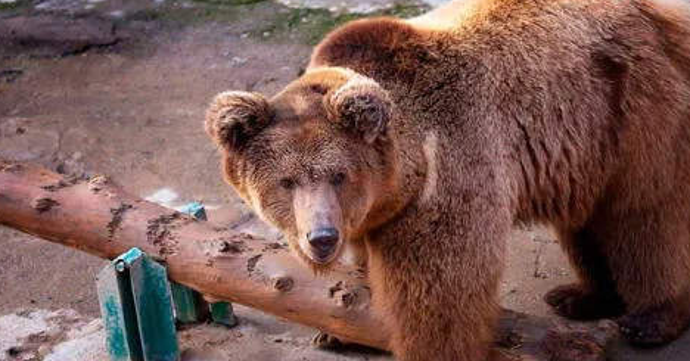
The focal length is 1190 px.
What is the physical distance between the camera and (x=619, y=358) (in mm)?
4975

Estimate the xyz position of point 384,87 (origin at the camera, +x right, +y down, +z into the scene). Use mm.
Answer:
(146, -348, 4455)

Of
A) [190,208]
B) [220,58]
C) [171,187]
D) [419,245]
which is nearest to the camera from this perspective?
[419,245]

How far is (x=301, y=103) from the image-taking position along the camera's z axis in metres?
4.31

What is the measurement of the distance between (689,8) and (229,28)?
4.46 meters

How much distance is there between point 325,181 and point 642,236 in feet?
5.23

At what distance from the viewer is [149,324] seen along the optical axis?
5.02 meters

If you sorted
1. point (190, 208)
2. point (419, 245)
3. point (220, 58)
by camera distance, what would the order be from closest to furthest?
point (419, 245), point (190, 208), point (220, 58)

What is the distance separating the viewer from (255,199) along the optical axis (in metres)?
4.36

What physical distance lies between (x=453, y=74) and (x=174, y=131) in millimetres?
3316

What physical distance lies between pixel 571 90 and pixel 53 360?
8.25 feet

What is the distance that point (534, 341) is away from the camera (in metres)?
4.58

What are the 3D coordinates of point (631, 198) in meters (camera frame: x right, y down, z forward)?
(1.20, 0.07, 4.93)

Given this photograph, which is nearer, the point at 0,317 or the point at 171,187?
the point at 0,317

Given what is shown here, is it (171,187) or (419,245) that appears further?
(171,187)

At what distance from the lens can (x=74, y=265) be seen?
6.14 m

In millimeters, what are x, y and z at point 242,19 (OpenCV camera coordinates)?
(-769, -1207, 8967)

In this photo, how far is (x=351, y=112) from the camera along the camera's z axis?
415 centimetres

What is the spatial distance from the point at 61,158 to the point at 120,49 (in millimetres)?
1720

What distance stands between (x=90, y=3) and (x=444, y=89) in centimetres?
550

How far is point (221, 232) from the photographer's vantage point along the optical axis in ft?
16.7

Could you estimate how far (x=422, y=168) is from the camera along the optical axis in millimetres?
4389

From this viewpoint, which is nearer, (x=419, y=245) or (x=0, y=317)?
(x=419, y=245)
